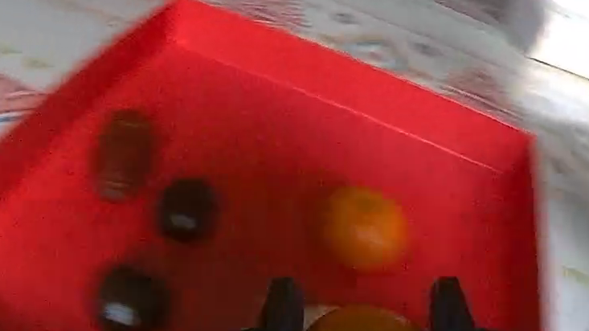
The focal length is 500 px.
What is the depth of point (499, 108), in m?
0.363
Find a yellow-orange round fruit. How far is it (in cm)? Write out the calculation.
Location: (362, 224)
Edges: (322, 216), (407, 245)
Apparent size = √((407 − 322)² + (245 − 216)²) = 90 px
Real size ≈ 3.6 cm
Distance from the camera = focal length × real size / apparent size = 500 × 3.6 / 90 = 20.0 cm
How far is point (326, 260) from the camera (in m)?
0.208
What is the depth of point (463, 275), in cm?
22.6
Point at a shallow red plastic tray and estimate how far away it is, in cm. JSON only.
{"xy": [278, 119], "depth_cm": 26.4}
